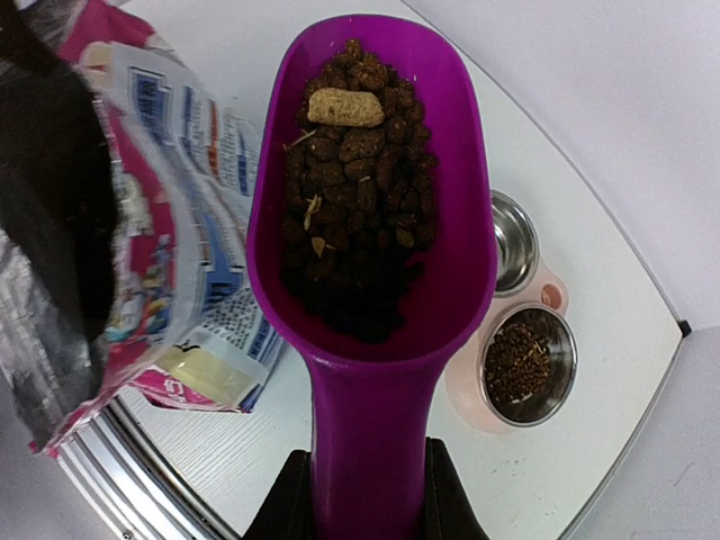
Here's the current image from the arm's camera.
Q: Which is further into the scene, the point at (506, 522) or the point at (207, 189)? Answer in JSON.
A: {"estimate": "point at (506, 522)"}
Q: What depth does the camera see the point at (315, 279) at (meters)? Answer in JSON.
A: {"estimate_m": 0.102}
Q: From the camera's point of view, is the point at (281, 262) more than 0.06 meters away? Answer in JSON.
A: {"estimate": true}
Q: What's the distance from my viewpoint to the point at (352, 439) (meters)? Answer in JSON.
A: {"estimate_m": 0.068}
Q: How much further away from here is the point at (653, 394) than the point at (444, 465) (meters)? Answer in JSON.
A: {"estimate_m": 0.406}
